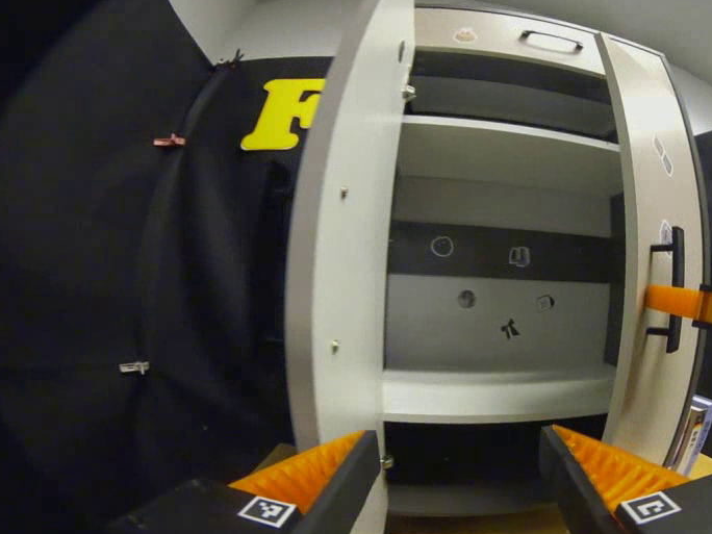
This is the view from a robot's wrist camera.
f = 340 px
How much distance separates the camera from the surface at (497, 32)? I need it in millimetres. 407
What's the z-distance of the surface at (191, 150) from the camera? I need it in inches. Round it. 36
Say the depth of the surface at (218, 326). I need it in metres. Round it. 0.89
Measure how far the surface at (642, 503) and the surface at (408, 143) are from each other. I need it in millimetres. 558
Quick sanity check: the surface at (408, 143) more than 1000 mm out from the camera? No
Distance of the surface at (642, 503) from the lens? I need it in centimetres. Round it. 4
